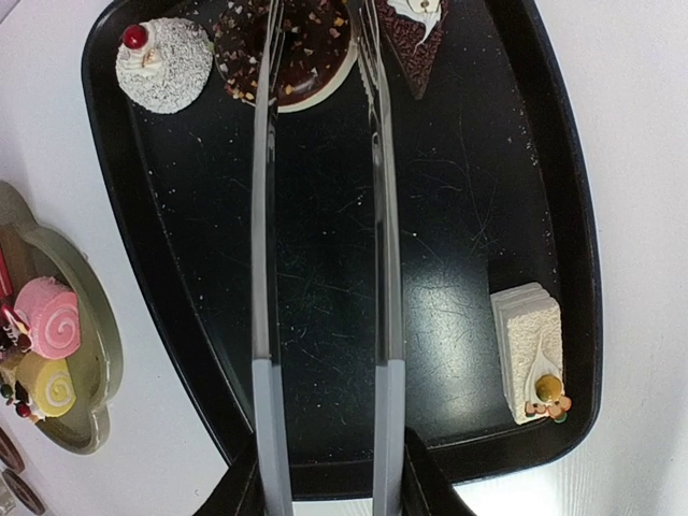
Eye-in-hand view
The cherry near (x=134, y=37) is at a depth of 14.2 cm.
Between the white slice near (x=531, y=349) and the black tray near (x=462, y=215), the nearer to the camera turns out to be the white slice.
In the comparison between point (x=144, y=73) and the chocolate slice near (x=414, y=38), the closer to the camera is the chocolate slice near (x=414, y=38).
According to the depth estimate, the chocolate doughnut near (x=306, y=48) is 13.7 cm from the camera.
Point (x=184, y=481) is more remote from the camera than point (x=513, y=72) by 12.2 cm.
